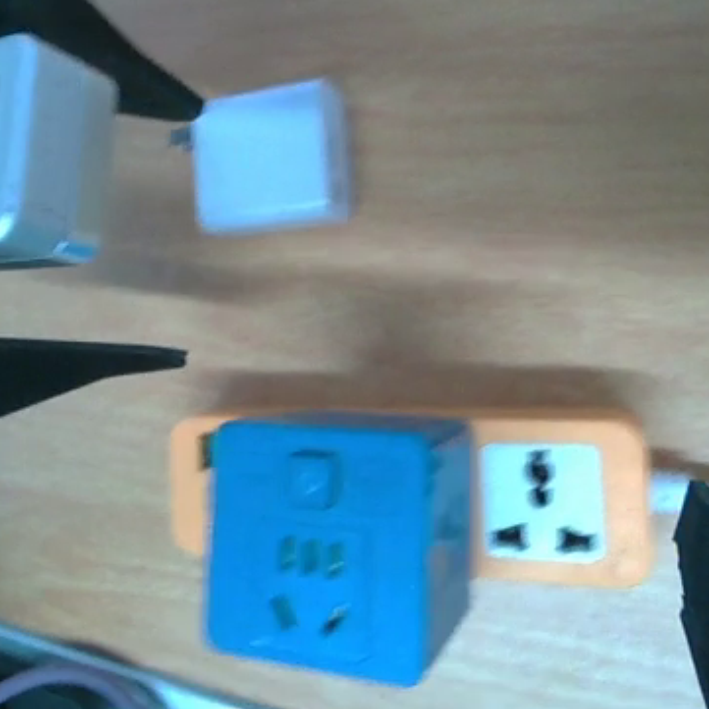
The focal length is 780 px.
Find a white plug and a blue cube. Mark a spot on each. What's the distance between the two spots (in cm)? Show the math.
White plug: pixel (270, 146), depth: about 27.4 cm
Blue cube: pixel (338, 562), depth: about 18.8 cm
Gap in the image plane: about 11.6 cm
Depth gap = 27.4 - 18.8 = 8.6 cm
Distance = sqrt(gap in the image plane^2 + depth gap^2) = sqrt(11.6^2 + 8.6^2) = 14.4 cm
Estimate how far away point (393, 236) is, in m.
0.285
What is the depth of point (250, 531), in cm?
19.7
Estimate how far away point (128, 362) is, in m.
0.232
